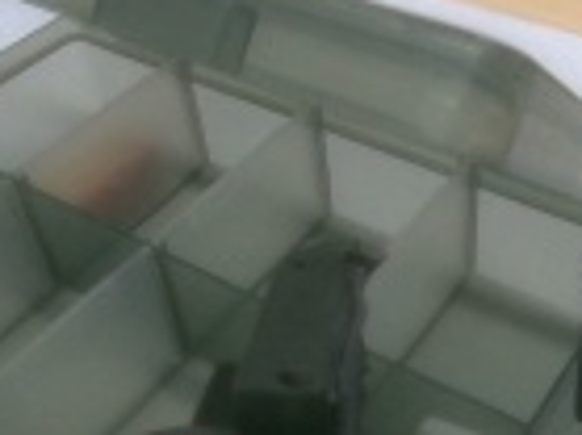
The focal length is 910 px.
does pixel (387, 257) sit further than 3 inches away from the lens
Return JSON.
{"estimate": true}
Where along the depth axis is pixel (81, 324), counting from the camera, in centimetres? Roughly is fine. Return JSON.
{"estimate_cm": 20}
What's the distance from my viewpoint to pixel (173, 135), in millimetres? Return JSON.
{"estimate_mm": 277}
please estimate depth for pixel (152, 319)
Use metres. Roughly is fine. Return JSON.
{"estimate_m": 0.22}
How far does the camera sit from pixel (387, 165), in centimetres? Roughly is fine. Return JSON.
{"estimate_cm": 25}
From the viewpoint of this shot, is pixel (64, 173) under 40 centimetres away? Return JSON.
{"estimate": true}
